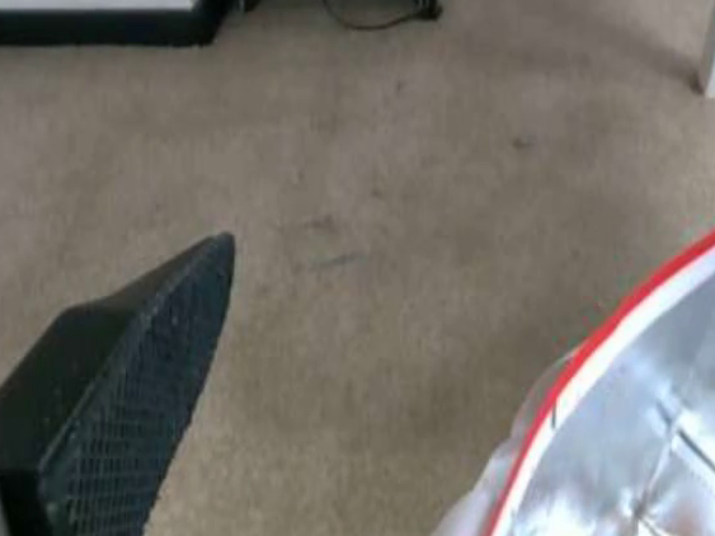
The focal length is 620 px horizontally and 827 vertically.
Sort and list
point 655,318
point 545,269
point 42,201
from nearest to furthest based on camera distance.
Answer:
point 655,318 → point 545,269 → point 42,201

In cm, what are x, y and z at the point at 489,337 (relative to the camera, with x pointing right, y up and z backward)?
(14.3, -5.5, -64.9)

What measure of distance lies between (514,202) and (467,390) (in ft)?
0.77

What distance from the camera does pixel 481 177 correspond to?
800 mm

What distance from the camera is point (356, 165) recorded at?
0.83 meters

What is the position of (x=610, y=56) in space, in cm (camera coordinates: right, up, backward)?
(40.3, 25.2, -92.6)

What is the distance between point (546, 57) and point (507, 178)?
0.792ft

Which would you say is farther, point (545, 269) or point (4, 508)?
point (545, 269)

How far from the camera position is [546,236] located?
0.72 m

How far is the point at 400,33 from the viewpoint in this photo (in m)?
1.01

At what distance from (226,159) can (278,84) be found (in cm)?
14.4

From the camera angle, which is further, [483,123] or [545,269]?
[483,123]

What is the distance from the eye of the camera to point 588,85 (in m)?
0.89

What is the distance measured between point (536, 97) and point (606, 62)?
5.46 inches

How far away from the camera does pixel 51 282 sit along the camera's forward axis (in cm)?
77.2

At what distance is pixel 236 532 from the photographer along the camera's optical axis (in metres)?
0.56

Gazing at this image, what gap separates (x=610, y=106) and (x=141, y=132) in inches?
26.74

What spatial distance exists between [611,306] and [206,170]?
0.54 metres

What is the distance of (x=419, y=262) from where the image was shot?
0.73 m

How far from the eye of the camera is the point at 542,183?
77.6cm

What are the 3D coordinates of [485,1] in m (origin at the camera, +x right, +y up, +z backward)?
(0.228, 0.350, -1.047)

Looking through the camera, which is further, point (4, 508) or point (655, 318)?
point (655, 318)

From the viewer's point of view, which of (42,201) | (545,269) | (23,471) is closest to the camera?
(23,471)
